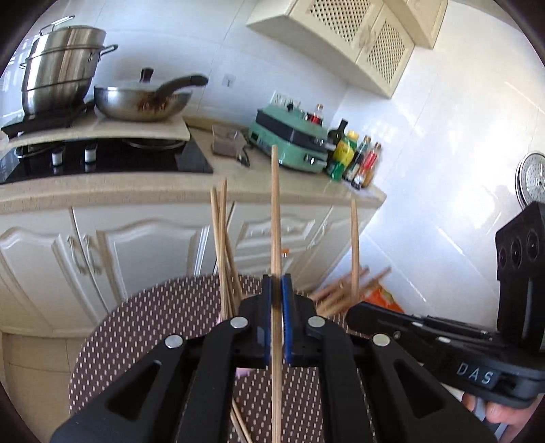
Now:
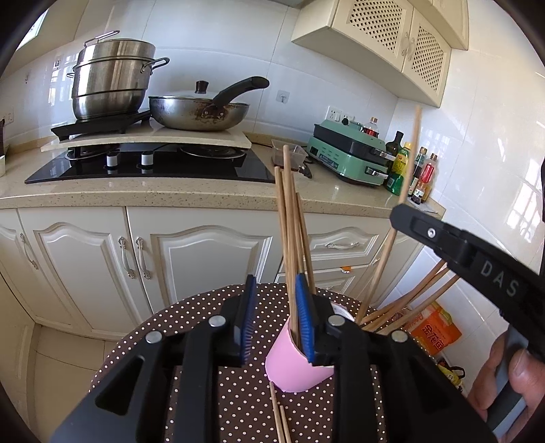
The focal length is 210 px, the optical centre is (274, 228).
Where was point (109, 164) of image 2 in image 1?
[55, 162]
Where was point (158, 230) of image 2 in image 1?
[103, 226]
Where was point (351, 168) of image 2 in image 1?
[290, 155]
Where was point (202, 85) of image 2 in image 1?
[147, 73]
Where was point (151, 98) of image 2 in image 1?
[95, 89]
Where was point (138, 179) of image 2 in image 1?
[82, 178]
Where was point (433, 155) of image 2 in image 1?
[377, 144]
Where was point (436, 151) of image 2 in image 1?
[381, 140]
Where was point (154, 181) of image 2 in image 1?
[97, 179]
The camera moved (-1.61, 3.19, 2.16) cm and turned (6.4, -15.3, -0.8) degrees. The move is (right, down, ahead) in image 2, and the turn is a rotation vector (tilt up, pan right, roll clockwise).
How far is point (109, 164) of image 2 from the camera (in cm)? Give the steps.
Match in image 1: (55, 162)
Lens distortion: too large to triangulate
Estimated depth ~ 37.0 cm
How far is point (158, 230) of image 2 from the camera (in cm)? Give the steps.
Match in image 1: (103, 226)
Lens distortion: too large to triangulate
Estimated depth ~ 41.1 cm
